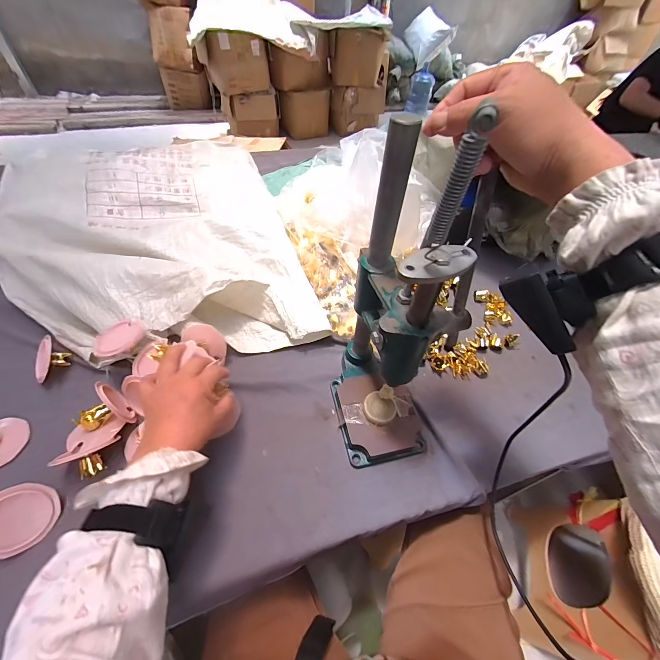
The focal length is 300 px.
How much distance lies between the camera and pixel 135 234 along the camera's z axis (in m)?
0.602

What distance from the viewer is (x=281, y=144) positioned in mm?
2042

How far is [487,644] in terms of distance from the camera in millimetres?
380

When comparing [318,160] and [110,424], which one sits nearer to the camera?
[110,424]

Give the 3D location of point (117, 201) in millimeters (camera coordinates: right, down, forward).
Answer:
(-468, -283, 670)

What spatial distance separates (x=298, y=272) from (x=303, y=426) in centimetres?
30.8

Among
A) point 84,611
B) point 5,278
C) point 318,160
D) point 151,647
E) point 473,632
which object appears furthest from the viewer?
point 318,160

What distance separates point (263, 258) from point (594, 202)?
539 millimetres

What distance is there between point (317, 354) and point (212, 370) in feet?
0.731

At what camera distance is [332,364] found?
55.6cm

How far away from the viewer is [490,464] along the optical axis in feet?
1.483

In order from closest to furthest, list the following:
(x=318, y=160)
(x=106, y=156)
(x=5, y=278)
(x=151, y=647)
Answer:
1. (x=151, y=647)
2. (x=5, y=278)
3. (x=106, y=156)
4. (x=318, y=160)

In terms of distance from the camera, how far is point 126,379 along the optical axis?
1.447 feet

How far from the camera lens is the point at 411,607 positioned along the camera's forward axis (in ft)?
1.416

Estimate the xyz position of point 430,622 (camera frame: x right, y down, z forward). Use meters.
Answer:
(0.137, 0.397, 0.414)

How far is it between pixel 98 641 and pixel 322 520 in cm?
24.0

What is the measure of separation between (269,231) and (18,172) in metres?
0.599

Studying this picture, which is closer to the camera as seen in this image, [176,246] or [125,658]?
[125,658]

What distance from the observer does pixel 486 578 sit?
1.368 ft

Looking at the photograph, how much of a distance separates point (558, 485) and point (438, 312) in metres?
1.018

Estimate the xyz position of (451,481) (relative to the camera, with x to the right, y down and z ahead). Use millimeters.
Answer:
(173, 216, 434)

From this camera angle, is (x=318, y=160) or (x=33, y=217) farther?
(x=318, y=160)

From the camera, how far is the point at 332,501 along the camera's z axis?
0.410 m
